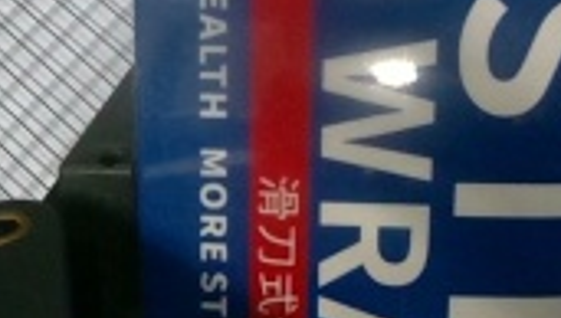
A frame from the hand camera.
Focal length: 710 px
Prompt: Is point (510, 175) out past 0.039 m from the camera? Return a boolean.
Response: true

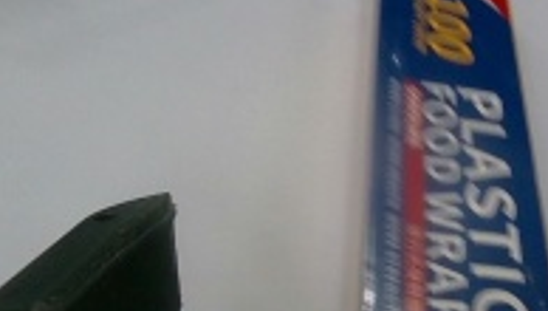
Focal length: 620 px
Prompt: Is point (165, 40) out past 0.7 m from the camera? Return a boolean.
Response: false

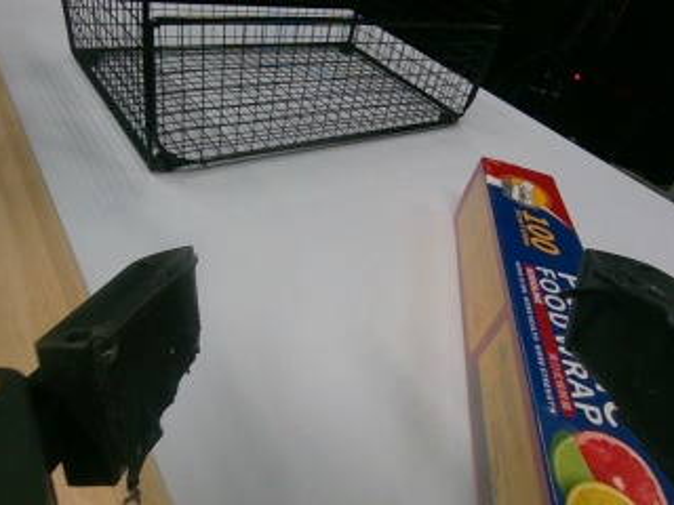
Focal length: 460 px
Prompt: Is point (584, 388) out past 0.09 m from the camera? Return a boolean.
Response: true

